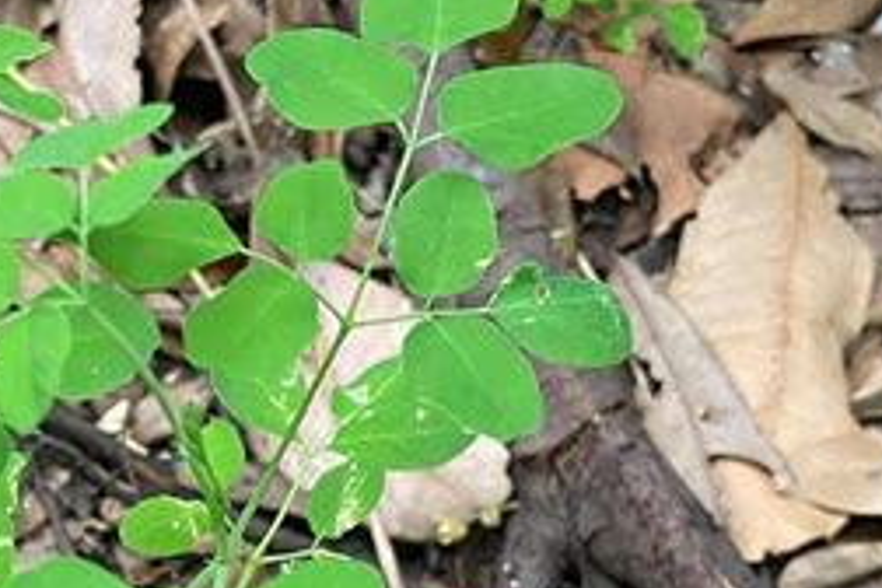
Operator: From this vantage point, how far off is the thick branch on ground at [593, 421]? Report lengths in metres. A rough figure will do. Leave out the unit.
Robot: 0.60
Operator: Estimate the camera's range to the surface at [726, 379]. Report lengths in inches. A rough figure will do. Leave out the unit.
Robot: 25
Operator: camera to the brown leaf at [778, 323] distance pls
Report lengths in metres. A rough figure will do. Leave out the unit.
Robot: 0.65
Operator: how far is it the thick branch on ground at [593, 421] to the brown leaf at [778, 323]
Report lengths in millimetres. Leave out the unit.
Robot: 76
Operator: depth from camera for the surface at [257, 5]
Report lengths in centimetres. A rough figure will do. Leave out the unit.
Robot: 68
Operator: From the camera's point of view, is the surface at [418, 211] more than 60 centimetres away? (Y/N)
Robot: N.
